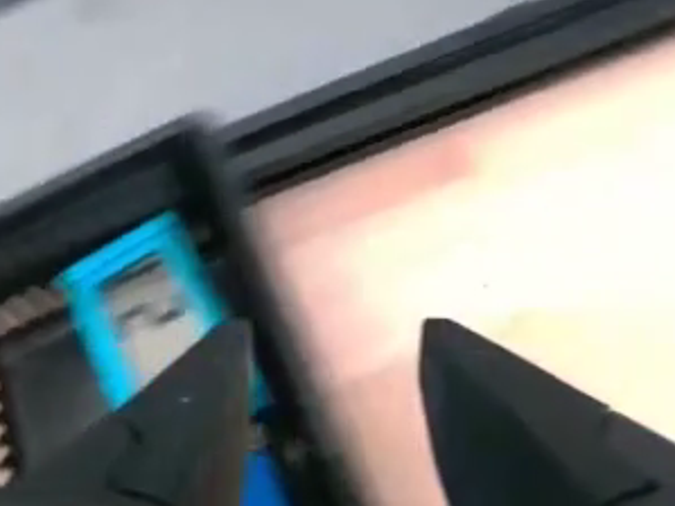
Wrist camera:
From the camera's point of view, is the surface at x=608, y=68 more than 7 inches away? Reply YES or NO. YES
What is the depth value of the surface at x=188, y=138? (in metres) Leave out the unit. 0.190
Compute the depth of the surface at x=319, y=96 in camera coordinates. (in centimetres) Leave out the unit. 23.2
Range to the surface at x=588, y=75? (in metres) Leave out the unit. 0.238
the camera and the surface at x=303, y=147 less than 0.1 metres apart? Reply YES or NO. NO
